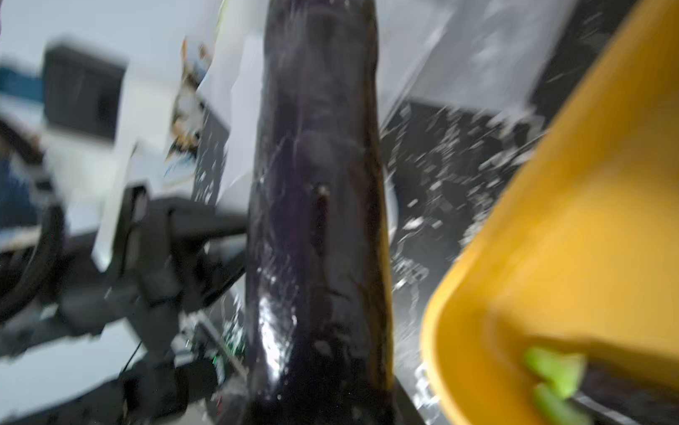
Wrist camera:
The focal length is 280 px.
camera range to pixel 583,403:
0.156 m
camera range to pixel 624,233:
0.168 m
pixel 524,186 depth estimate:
0.150 m
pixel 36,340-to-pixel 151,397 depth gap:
0.223 m
